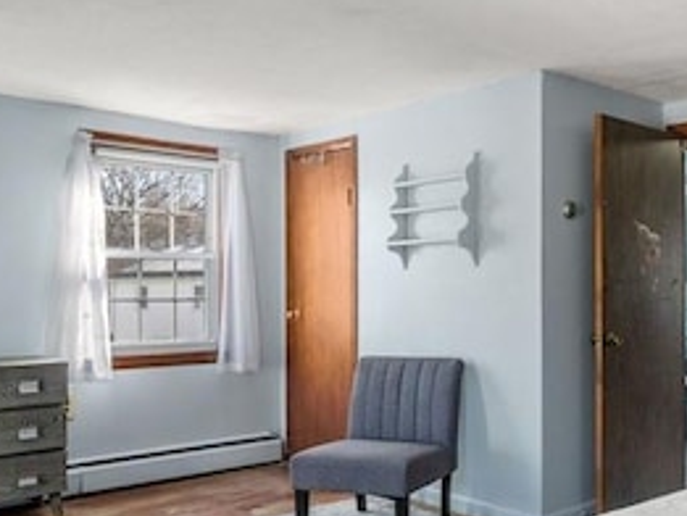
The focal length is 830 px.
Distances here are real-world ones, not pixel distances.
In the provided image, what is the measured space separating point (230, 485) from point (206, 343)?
3.26ft

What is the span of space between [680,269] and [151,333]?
132 inches

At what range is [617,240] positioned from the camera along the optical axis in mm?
4035

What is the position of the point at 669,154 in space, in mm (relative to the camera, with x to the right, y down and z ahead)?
(1804, -581, 4397)

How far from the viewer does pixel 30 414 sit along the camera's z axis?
4625 millimetres

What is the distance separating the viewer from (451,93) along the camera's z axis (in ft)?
14.9

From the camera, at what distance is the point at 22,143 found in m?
5.16

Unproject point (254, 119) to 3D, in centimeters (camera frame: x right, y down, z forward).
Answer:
(-51, -84, 550)

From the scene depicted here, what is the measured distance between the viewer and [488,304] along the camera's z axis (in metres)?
4.24

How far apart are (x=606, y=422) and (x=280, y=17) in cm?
235

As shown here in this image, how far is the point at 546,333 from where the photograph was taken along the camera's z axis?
12.9 feet

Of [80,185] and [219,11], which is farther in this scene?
[80,185]

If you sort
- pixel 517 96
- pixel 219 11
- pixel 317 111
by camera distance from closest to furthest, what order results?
pixel 219 11
pixel 517 96
pixel 317 111

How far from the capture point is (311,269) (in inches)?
224

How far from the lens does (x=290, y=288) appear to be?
594cm

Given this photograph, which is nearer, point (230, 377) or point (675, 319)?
point (675, 319)

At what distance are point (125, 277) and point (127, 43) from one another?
1994 mm

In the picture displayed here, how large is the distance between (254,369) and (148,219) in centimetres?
118

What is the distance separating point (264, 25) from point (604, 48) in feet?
4.70

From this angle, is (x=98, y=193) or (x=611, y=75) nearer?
(x=611, y=75)

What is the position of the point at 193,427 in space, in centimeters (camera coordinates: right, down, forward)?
(-95, 113, 566)

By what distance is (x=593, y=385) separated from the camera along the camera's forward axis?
411cm

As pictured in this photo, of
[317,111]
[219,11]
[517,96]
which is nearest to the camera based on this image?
[219,11]
